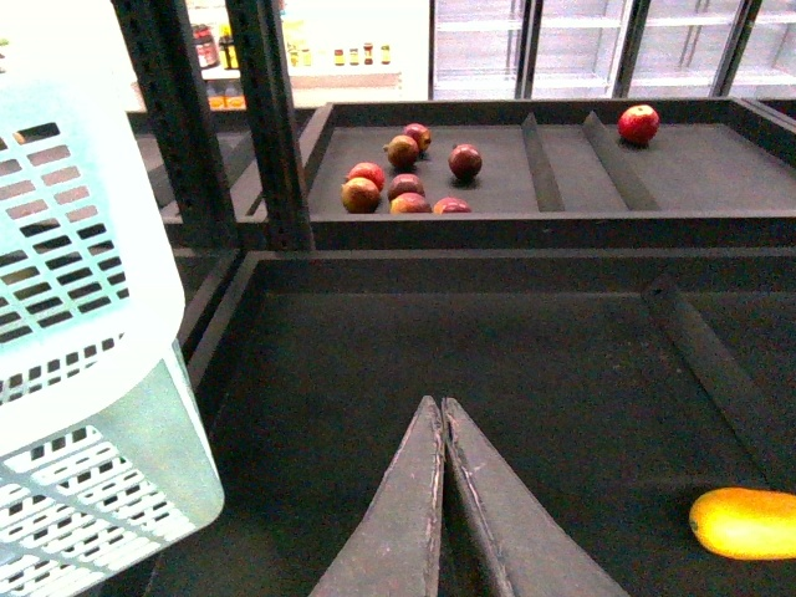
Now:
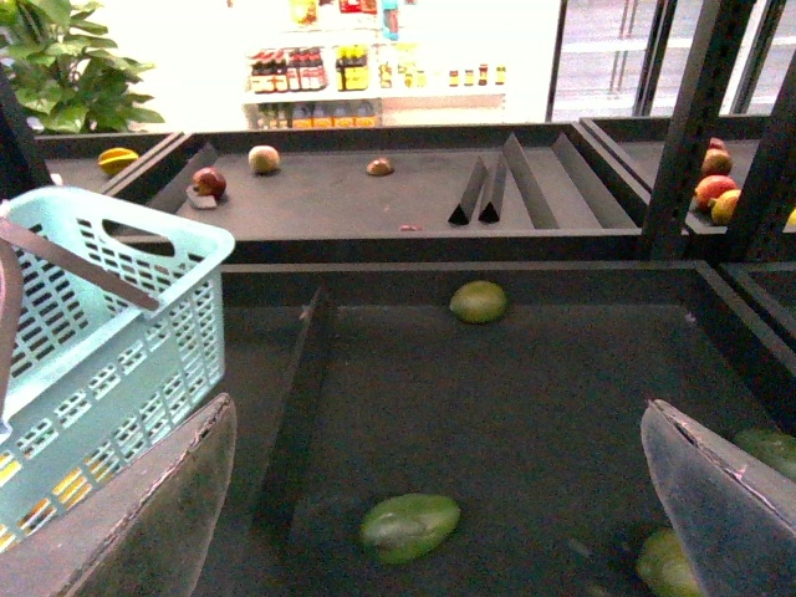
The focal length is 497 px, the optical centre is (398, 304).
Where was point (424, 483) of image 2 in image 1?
hidden
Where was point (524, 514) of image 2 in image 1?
hidden
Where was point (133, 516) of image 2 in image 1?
on the gripper
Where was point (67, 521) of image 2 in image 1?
on the gripper
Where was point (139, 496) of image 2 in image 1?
on the gripper
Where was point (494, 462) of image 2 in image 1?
hidden
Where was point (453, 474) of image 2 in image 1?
hidden
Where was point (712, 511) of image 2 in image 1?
on the gripper
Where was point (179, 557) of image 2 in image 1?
on the gripper
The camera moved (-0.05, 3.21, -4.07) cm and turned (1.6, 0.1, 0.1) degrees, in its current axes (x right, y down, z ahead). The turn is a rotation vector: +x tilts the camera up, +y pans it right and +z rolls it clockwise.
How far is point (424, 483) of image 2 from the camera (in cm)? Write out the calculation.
In image 1: hidden, so can't triangulate
Depth ≈ 56.2 cm
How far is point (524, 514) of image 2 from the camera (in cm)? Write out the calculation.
In image 1: hidden, so can't triangulate
Depth ≈ 52.2 cm
